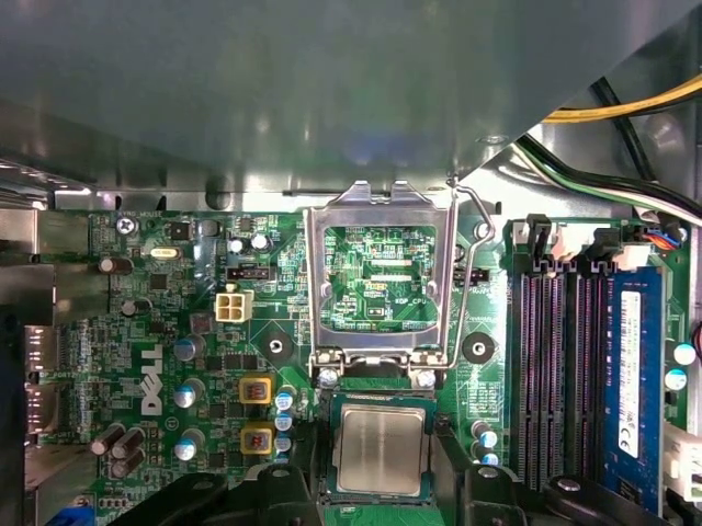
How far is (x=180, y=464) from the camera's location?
161mm

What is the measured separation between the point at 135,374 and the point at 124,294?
3.0cm

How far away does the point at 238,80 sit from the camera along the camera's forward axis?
2.60 inches

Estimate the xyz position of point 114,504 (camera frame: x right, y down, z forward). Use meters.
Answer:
(-0.089, 0.088, 0.160)

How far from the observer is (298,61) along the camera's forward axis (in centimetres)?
6.0

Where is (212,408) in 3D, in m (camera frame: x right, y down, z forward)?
(-0.052, 0.052, 0.160)

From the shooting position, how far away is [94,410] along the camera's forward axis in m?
0.16

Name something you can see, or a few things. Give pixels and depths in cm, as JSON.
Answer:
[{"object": "socket", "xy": [378, 400], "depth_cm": 15.4}, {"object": "cpu", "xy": [378, 447], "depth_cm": 15.4}, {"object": "green motherboard", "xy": [166, 330], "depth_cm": 16.1}, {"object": "blue module", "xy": [636, 374], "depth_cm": 13.8}]

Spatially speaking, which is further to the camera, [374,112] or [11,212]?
[11,212]

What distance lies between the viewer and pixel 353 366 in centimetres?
15.7

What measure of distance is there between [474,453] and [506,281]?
0.209 feet

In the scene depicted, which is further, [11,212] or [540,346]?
[540,346]

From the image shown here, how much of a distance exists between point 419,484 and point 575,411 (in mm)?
62

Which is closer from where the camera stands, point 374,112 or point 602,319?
point 374,112

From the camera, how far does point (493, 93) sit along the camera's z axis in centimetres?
6.9

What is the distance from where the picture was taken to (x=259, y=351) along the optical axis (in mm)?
161

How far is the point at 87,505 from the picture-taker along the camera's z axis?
16.0cm

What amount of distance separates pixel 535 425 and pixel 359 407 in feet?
0.21
